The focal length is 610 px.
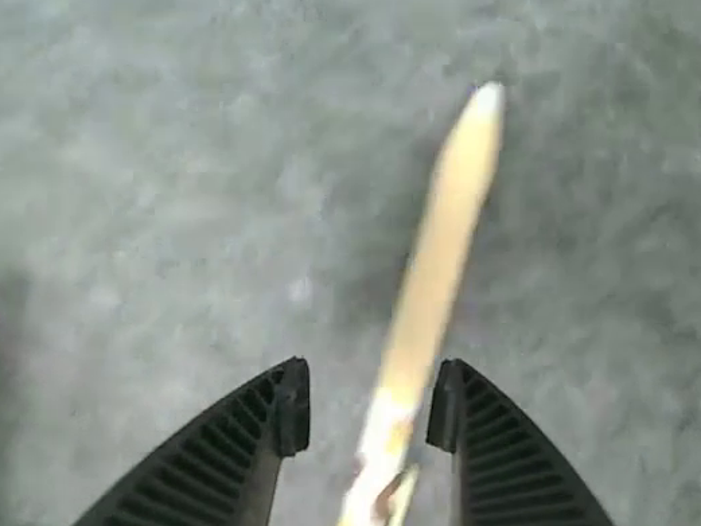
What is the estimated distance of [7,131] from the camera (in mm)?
146

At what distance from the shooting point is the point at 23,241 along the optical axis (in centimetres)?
15.0

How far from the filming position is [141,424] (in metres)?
0.154

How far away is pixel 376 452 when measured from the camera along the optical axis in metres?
0.156

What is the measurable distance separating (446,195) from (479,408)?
5.8cm

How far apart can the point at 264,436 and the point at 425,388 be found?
6.0 cm

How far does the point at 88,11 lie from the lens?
0.143 metres

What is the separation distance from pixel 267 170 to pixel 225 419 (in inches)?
2.55

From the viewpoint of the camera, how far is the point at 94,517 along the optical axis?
8.4 cm

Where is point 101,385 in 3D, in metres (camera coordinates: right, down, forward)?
(-0.062, 0.031, 0.153)

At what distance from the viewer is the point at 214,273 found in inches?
5.94

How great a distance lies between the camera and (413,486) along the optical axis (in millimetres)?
157

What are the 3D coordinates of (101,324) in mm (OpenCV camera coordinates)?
(-62, 15, 152)

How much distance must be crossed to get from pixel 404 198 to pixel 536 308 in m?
0.044

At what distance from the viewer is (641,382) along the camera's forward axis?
0.154 meters

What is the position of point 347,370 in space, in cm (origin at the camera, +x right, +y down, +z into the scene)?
(-0.1, 2.7, 15.3)

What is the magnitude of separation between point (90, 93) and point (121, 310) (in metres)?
0.052
